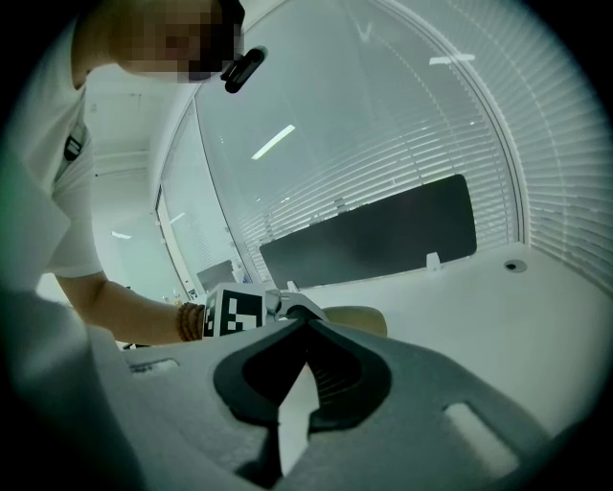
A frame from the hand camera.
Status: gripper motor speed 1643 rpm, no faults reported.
From where the camera stands, is the spot at <281, 139> or the dark panel at <374, 241> closer? -> the dark panel at <374, 241>
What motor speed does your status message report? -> 1643 rpm.
How far from the camera would you say the spot at <357, 128> is in cm? -> 37.0 centimeters
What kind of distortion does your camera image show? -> Strong fisheye curvature with dark corners.
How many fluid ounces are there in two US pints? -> There are 32 US fluid ounces in two US pints.
What distance separates the spot at <316, 210> from the dark panel at <374, 241> in cm? -> 22.8 centimeters
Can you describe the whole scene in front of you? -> I see a bright, white room through a wide fisheye view, with a grey and black gripper-like part along the bottom. A person in a white top is on the left, reaching towards a cube-like object with a black-and-white marker pattern. Behind are a white surface with a dark panel along its edge, glass and horizontal blinds.
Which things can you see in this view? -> I can see a person in a white top, a beaded bracelet, a black-and-white marker, a dark panel, a white surface, window blinds and part of a grey and black gripper.
